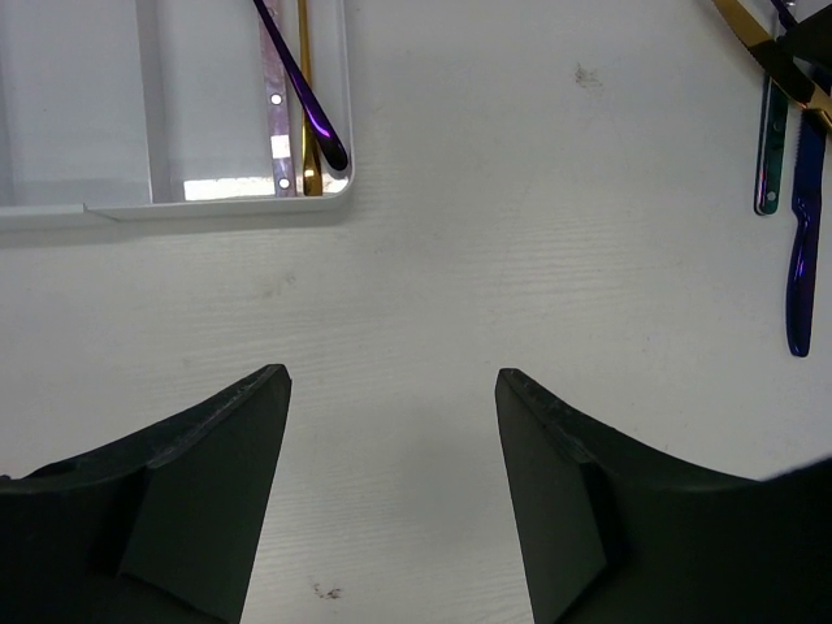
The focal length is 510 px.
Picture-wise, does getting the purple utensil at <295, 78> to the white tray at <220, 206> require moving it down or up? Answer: Down.
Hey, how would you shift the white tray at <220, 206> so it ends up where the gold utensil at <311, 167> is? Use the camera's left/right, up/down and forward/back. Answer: 46 millimeters to the right, 25 millimeters up and 14 millimeters forward.
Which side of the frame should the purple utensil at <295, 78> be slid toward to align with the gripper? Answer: Right.
